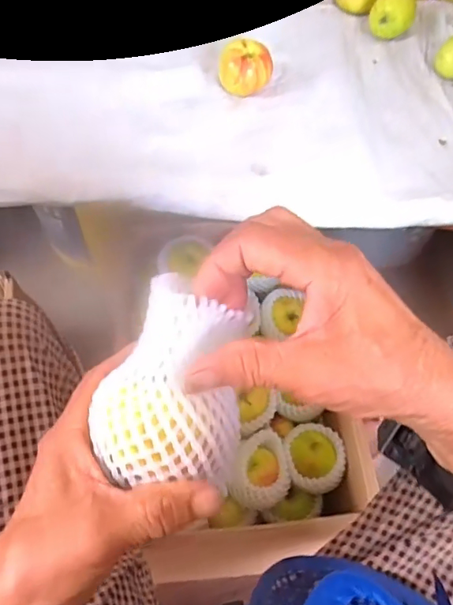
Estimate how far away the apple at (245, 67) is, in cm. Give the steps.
Opposite edges: (244, 37), (244, 97)
Actual size ≈ 7.3 cm
Apparent size = 97 - 37 = 60 px
Focal length ≈ 490 px
Distance from the camera = focal length × actual size / apparent size = 490 × 7.3 / 60 = 59.6 cm
